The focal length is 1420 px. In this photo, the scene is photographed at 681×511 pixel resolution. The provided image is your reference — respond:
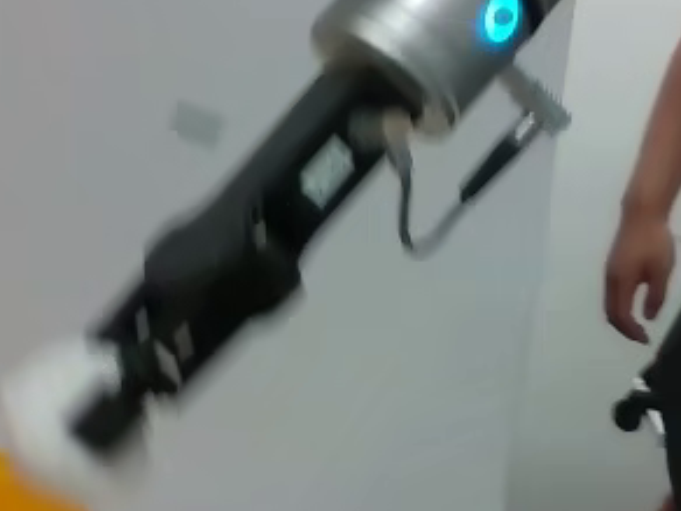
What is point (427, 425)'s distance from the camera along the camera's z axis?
81.3 centimetres

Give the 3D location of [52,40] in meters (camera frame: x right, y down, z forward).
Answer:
(-0.164, -0.122, 0.805)

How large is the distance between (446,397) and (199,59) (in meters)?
0.24

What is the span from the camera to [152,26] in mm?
801

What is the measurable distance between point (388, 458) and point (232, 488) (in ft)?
0.30

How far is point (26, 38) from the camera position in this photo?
2.644ft

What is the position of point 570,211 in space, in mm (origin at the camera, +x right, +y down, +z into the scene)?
(340, -65, 2151)

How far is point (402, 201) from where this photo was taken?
28.63 inches

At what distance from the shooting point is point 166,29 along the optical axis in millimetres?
801

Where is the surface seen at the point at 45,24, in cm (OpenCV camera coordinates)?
(-16.7, -13.1, 80.5)

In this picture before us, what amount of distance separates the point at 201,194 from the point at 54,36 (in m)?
0.12

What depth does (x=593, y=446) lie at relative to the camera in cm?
220.9

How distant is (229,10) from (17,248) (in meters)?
0.18

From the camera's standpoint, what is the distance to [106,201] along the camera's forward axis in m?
0.81

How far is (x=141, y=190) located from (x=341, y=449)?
18.9 cm

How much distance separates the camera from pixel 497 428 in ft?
2.66

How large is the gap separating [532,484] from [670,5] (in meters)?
0.74

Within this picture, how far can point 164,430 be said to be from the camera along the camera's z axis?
822 mm
